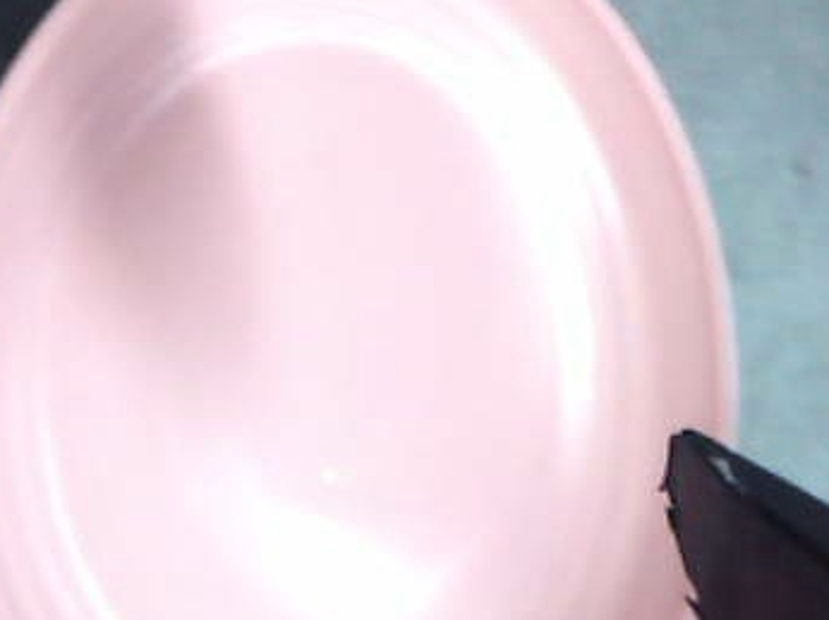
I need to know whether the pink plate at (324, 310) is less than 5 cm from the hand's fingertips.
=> nope
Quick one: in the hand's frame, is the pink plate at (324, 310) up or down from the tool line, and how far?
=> 3.1 cm down
